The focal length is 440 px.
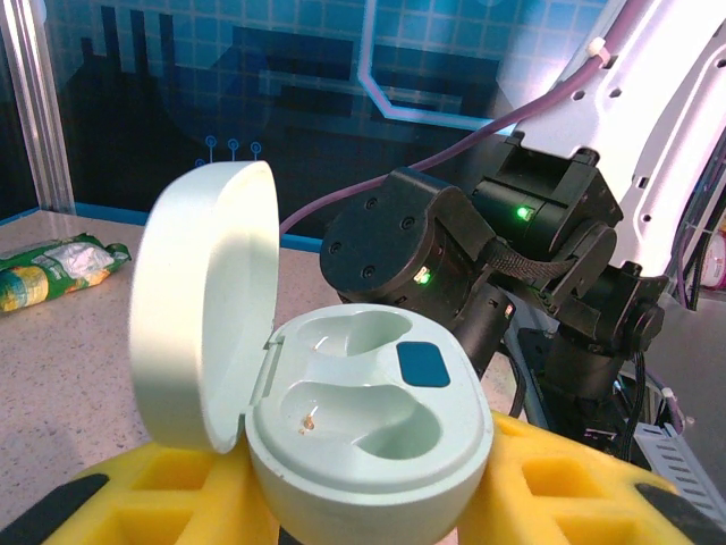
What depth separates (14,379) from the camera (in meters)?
0.367

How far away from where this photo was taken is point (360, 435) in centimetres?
7.0

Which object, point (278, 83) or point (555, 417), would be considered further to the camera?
point (278, 83)

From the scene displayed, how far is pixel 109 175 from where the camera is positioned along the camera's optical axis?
73.7cm

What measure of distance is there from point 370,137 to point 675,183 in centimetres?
43.0

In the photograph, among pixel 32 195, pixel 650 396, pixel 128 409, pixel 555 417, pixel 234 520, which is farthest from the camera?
pixel 32 195

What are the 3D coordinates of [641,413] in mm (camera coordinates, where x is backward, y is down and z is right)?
(-418, 136, 267)

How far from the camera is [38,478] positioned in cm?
29.2

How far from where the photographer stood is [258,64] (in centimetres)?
63.8

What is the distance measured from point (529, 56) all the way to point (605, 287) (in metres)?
0.395

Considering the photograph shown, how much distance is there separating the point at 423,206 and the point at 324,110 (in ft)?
1.705

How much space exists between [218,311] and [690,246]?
72.5 centimetres

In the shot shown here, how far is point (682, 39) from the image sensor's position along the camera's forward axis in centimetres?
24.0

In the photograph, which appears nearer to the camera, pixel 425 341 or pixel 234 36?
pixel 425 341

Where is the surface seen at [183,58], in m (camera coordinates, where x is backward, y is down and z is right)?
(-0.645, -0.314, -0.265)

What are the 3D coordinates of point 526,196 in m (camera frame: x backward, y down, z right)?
(-0.247, -0.042, 0.092)

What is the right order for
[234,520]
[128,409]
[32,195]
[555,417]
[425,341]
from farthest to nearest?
[32,195]
[555,417]
[128,409]
[425,341]
[234,520]

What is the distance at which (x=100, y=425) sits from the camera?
336mm

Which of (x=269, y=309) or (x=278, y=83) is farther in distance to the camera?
(x=278, y=83)

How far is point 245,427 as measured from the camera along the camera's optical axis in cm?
6.6

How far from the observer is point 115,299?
495 millimetres

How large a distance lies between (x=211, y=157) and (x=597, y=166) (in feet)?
2.008

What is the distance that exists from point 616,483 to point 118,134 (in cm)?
81.4
